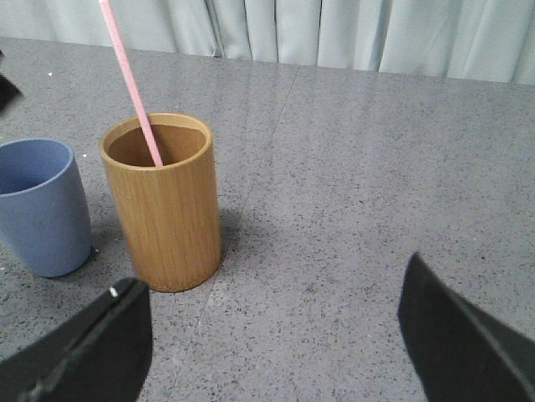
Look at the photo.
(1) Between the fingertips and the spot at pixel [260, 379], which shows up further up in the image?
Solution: The fingertips.
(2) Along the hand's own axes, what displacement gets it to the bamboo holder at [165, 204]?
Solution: Left by 3.0 in, down by 1.7 in and forward by 7.0 in.
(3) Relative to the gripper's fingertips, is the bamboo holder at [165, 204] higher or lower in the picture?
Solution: Higher.
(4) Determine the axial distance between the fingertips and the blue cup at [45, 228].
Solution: 7.6 in.
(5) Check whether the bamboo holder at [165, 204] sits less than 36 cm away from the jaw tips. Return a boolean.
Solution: True
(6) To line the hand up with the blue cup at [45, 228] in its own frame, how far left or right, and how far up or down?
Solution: Left by 6.9 in and down by 2.7 in.
